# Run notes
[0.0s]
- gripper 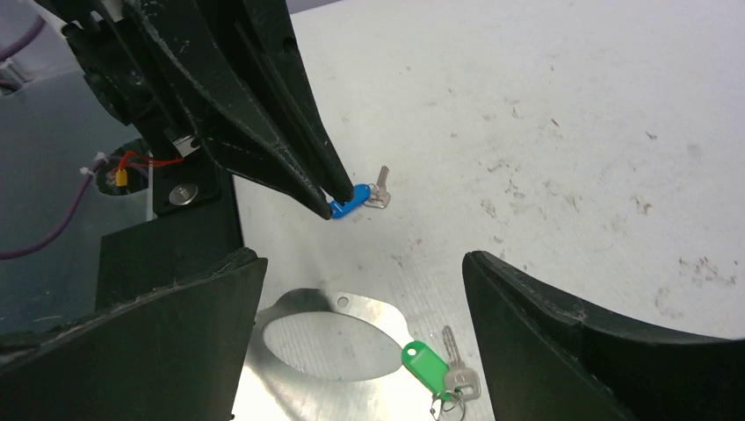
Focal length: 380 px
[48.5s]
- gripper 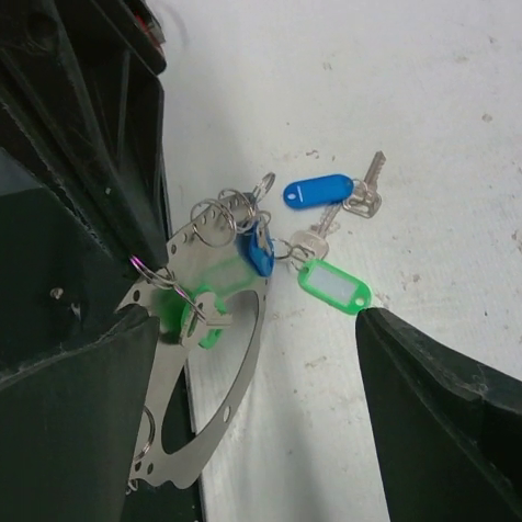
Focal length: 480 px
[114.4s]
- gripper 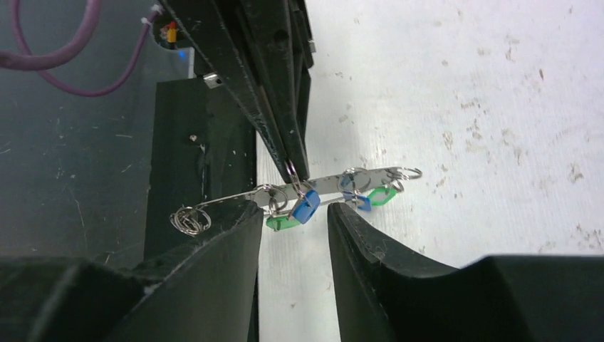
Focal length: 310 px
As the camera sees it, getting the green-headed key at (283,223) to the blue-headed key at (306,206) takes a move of 1.4 cm right, 1.1 cm up and 0.9 cm back.
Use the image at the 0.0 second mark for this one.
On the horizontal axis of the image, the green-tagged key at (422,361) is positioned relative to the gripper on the right.
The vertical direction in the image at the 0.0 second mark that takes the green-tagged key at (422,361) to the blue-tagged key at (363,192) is up.
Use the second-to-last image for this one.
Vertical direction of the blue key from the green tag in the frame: up
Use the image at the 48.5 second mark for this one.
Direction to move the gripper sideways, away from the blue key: left.
